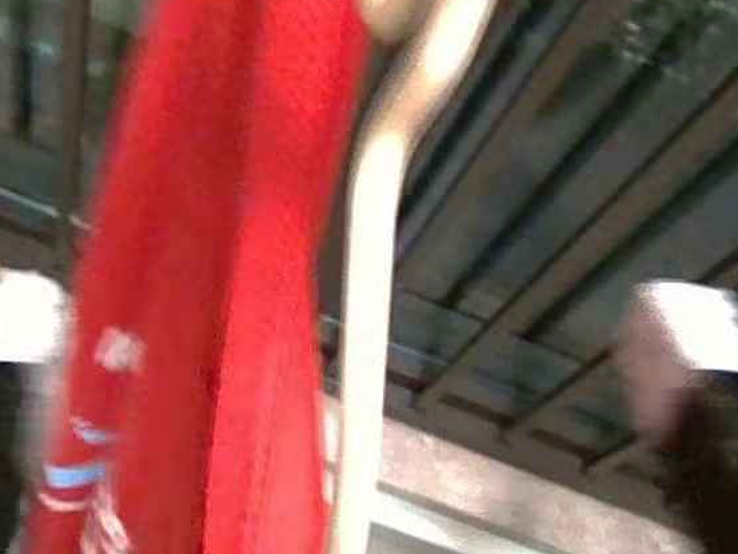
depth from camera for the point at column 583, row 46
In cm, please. About 73.8 centimetres
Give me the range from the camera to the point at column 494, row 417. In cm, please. About 121.7 centimetres
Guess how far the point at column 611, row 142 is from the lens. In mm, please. About 819 millimetres
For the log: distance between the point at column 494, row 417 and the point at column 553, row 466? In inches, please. About 4.2 inches
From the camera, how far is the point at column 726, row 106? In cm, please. About 75.5 centimetres
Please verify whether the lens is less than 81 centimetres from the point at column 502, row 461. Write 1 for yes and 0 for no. 0
